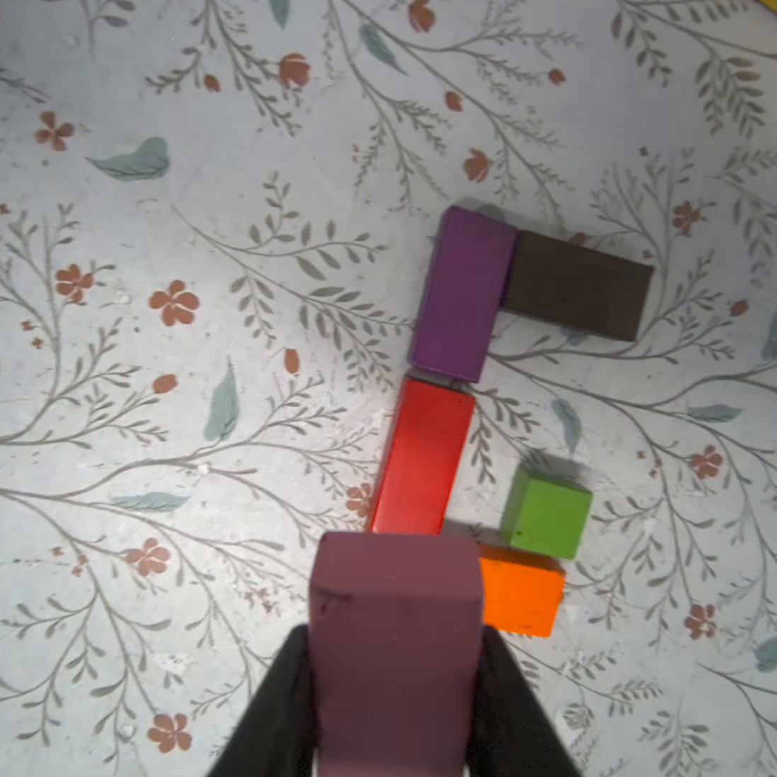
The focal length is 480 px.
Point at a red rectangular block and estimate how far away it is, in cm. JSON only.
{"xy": [424, 458], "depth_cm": 19.2}
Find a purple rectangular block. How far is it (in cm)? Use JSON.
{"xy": [465, 294], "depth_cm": 18.7}
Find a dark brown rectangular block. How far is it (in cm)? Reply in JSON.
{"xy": [577, 286], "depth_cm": 19.3}
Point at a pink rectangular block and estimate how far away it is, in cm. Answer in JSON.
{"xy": [394, 597], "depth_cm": 7.6}
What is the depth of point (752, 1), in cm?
20.6
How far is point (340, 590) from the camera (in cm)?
7.6
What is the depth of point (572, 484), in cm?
21.4
